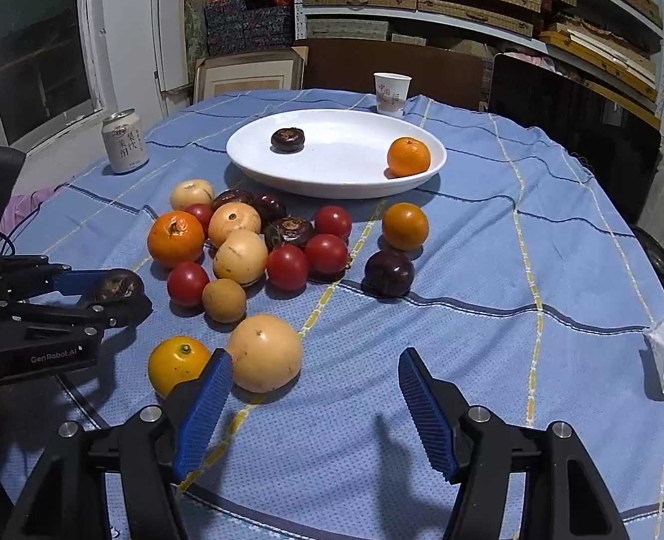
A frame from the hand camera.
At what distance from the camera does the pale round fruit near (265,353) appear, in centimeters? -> 13.6 cm.
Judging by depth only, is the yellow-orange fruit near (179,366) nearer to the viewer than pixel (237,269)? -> Yes.
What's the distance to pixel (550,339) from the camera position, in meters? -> 0.171 m.
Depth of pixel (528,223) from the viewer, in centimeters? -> 28.3 cm.
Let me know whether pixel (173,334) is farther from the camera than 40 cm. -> No.
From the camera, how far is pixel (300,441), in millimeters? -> 132 mm.
